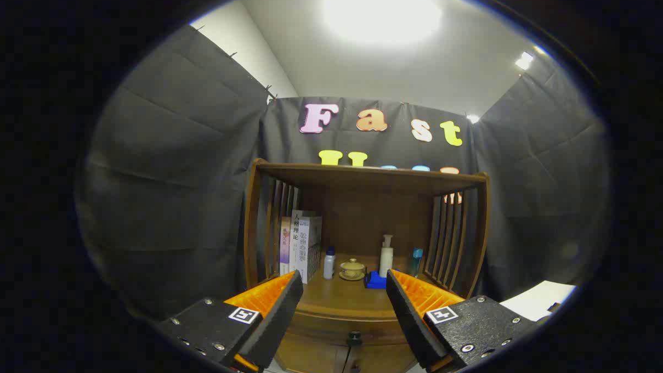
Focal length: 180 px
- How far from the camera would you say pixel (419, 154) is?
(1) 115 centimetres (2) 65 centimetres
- 1
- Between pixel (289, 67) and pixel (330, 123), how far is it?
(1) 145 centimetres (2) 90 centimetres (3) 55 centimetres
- 1
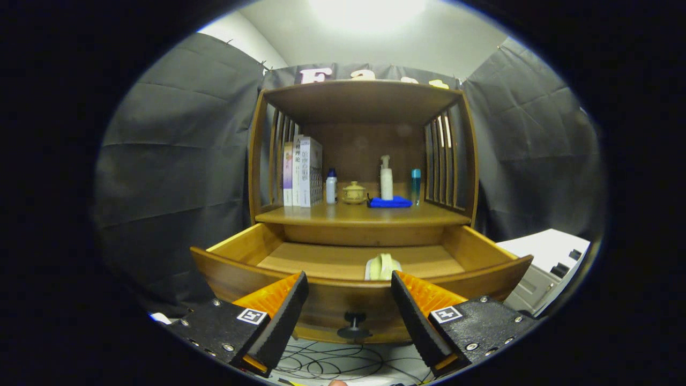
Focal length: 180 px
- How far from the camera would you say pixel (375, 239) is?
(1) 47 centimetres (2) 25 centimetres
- 1
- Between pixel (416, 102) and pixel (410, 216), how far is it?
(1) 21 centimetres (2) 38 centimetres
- 2
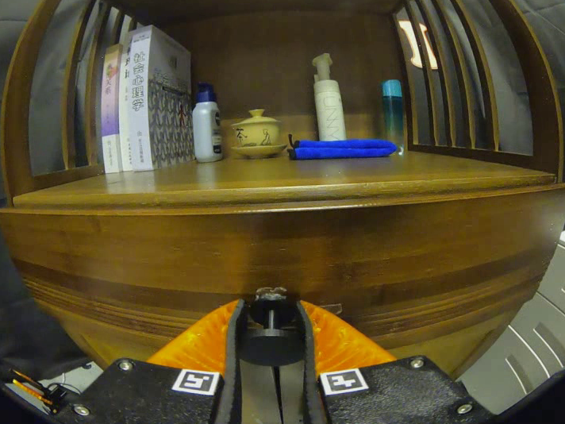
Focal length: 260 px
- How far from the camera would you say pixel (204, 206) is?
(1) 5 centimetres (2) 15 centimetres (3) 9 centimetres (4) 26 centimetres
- 2
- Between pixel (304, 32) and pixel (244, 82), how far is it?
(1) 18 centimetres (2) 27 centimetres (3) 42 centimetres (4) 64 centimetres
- 1
